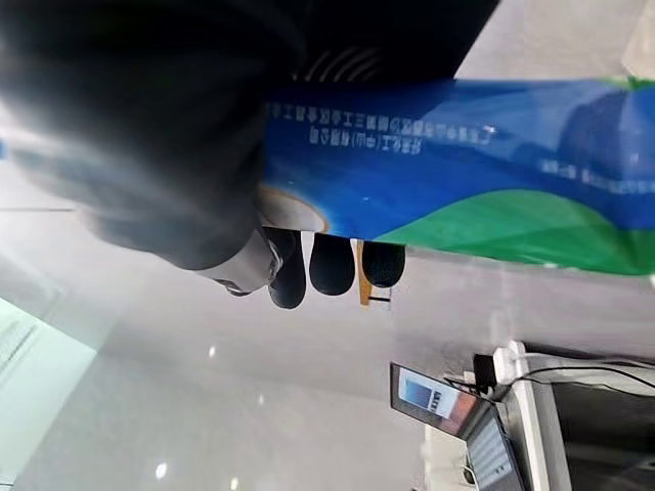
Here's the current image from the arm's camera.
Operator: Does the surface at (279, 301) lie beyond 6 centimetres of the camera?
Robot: Yes
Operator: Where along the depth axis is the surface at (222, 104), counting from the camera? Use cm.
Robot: About 6.5 centimetres
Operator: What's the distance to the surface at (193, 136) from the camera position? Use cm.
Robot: About 6.5 centimetres
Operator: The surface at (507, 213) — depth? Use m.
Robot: About 0.086 metres
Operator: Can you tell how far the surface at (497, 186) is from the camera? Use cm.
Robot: About 8.5 centimetres
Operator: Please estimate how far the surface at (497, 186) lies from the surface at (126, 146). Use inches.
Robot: About 3.5 inches
